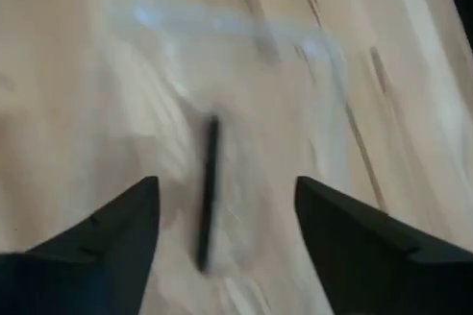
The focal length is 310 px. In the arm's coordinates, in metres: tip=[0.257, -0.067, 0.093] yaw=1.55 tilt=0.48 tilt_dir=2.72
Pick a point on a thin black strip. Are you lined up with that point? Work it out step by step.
Thin black strip: at (205, 191)
Spot straight below the gripper: (186, 180)
Error right in the picture ≈ 0.013 m
Error up in the picture ≈ -0.009 m
Picture right, in the arm's axes = (cos(yaw), sin(yaw)) = (cos(1.55), sin(1.55)) = (0.021, 1.000)
Picture up, in the arm's axes = (-sin(yaw), cos(yaw)) = (-1.000, 0.021)
Move = error right · picture right + error up · picture up = 0.013 · (0.021, 1.000) + (-0.009) · (-1.000, 0.021) = (0.009, 0.013) m
New position = tip + move = (0.257, -0.067) + (0.009, 0.013) = (0.266, -0.054) m
Length of the move = √(0.009² + 0.013²) = 0.016 m
Lined up (within 0.02 m)? 0.016 < 0.02, so yes
